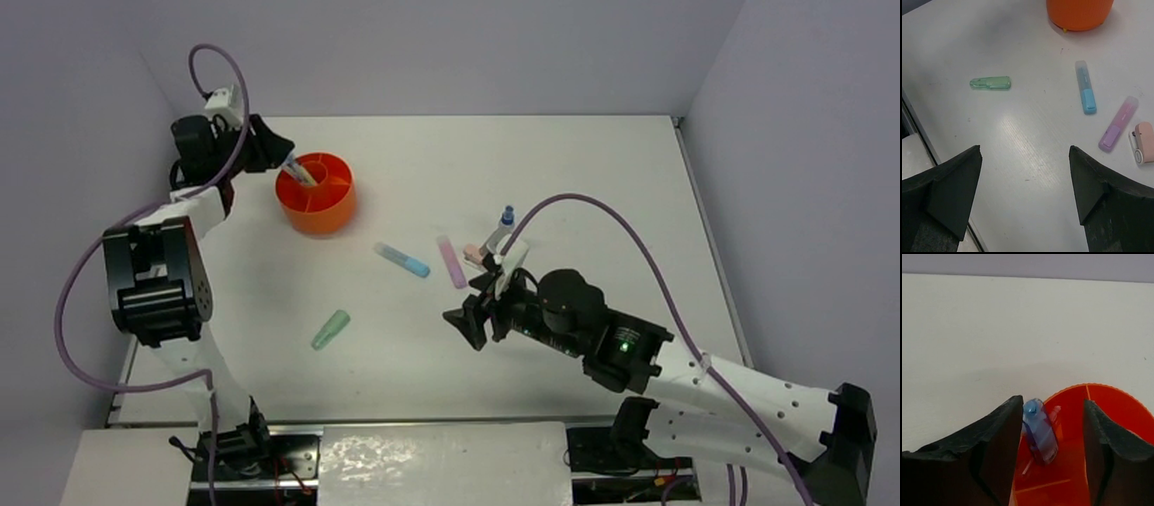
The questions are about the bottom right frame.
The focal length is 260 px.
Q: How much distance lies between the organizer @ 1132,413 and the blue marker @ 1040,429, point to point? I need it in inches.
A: It comes to 4.2 inches.
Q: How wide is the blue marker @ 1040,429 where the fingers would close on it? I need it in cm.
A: Best guess: 2.0 centimeters.
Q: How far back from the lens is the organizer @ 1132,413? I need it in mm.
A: Maybe 245 millimeters.
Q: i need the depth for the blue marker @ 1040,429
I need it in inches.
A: The blue marker @ 1040,429 sits about 7.0 inches away.
